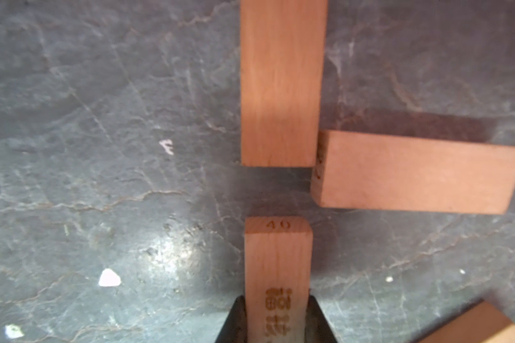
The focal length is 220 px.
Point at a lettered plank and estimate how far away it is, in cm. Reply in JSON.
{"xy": [373, 171], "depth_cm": 7.5}
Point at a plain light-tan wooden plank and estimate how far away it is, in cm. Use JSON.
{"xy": [281, 26], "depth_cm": 6.1}
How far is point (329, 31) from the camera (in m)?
0.076
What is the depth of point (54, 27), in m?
0.068
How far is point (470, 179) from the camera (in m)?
0.080
